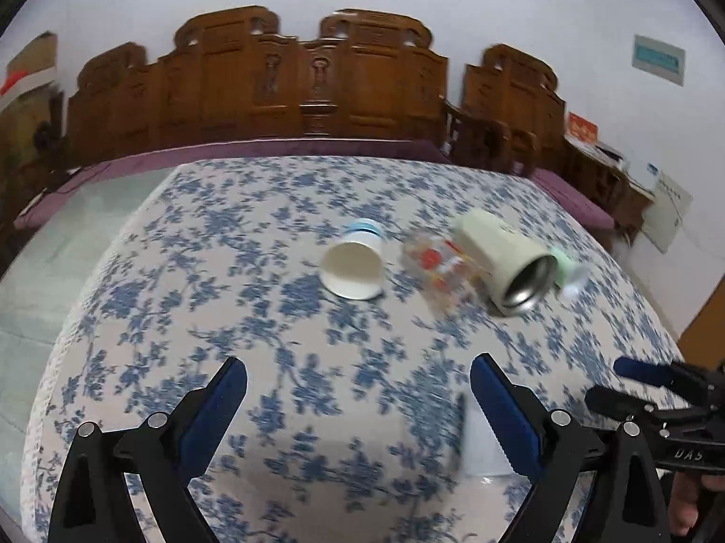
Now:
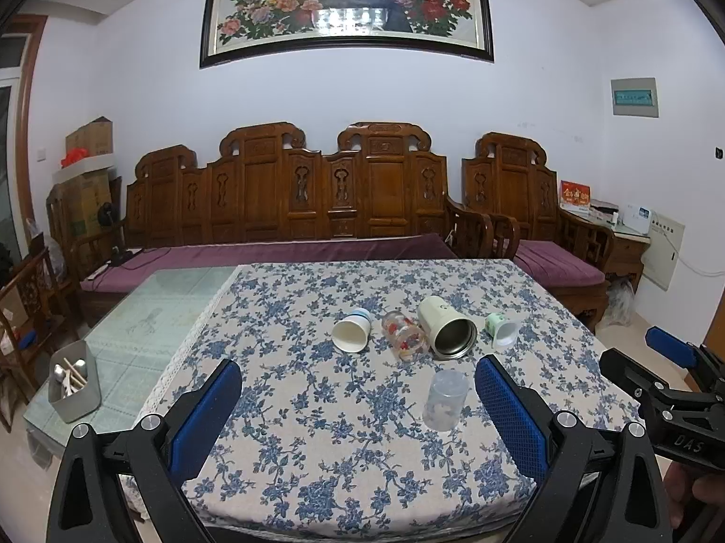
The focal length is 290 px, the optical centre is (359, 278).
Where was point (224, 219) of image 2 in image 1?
[173, 120]
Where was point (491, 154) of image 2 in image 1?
[498, 67]
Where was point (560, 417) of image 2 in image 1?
on the gripper
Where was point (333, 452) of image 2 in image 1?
[352, 529]
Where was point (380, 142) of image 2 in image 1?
[371, 32]
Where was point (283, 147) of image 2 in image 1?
[251, 32]
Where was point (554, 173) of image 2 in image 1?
[563, 103]
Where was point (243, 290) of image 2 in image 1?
[178, 196]
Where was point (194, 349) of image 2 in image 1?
[94, 301]
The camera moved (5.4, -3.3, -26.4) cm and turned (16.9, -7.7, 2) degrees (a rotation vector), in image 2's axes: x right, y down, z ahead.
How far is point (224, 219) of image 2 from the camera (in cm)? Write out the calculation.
Match in image 1: (173, 120)
Lens distortion: too large to triangulate
Depth by eye ~ 156.2 cm
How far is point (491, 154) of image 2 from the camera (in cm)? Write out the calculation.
Match in image 1: (498, 67)
Lens distortion: too large to triangulate
Depth by eye ~ 152.7 cm
